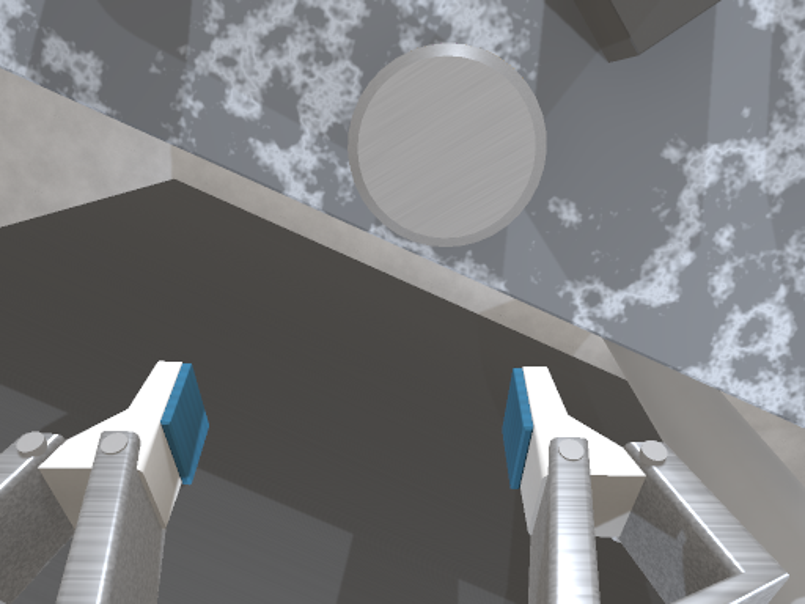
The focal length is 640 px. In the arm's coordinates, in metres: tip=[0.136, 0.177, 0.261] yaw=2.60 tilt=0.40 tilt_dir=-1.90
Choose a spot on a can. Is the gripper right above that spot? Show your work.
Can: at (447, 145)
Where the gripper would land: (416, 222)
Error right in the picture ≈ 0.017 m
Error up in the picture ≈ 0.049 m
Picture right, in the arm's axes = (cos(yaw), sin(yaw)) = (cos(2.60), sin(2.60)) = (-0.857, 0.516)
Picture up, in the arm's axes = (-sin(yaw), cos(yaw)) = (-0.516, -0.857)
Move = error right × picture right + error up × picture up = 0.017 × (-0.857, 0.516) + 0.049 × (-0.516, -0.857) = (-0.040, -0.033) m
Target = tip + move = (0.136, 0.177) + (-0.040, -0.033) = (0.096, 0.144) m
Length of the move = √((-0.040)² + (-0.033)²) = 0.052 m
Lined up (within 0.02 m)? 0.052 ≥ 0.02, so no
